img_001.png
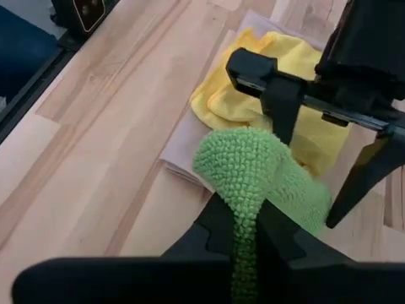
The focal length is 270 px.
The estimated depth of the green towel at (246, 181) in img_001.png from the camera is 90 mm.
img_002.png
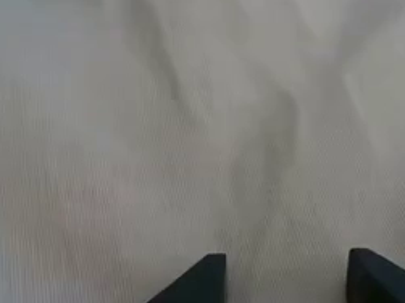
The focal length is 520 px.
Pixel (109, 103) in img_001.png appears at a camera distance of 281 mm.
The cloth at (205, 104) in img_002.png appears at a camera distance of 135 mm.
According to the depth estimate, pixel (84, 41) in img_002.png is 147 mm from the camera.
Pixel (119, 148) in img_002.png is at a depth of 131 mm.
